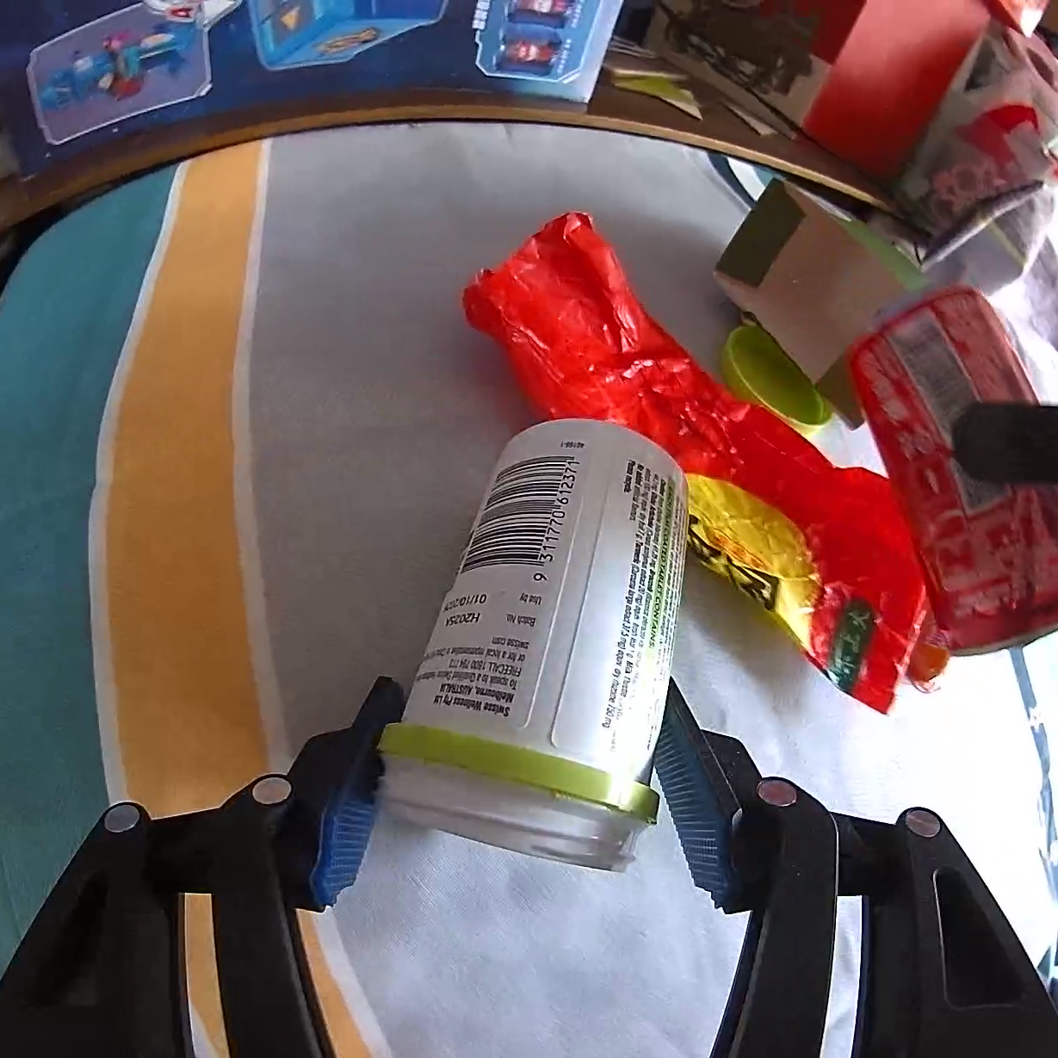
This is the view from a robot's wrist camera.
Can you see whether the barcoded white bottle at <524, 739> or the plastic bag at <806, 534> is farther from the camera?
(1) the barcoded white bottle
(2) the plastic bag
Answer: 2
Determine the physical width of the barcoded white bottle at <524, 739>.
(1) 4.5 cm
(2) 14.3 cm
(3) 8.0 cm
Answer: 1
